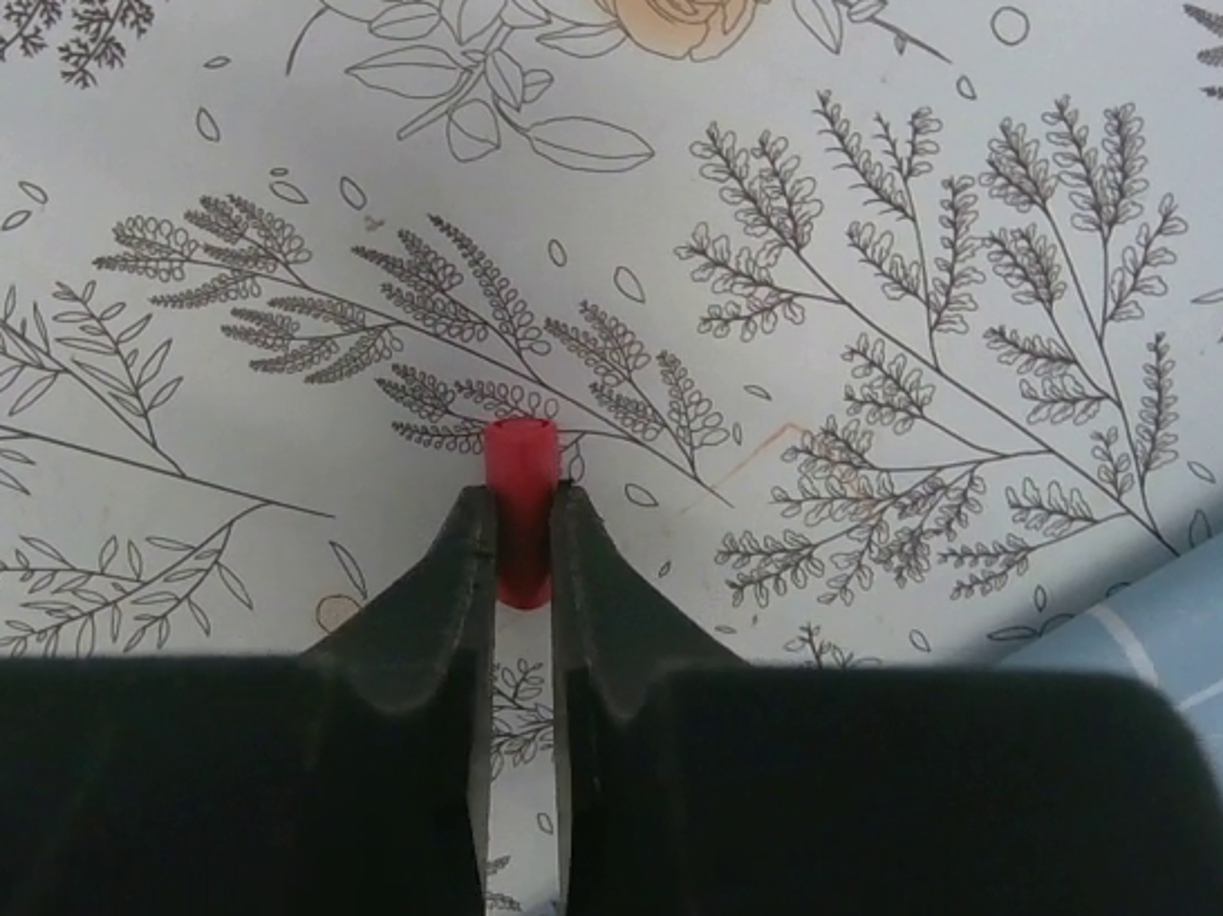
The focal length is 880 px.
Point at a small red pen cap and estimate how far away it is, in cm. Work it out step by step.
Position in the image: (523, 451)
Endpoints: (521, 419), (521, 608)
Span in the image = 608 − 419 = 189 px
Actual span ≈ 3.4 cm
Depth = focal length × actual span / span in the image = 880 × 3.4 / 189 = 15.8 cm
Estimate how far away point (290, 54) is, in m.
0.137
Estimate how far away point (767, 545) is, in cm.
15.8
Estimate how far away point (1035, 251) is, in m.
0.150
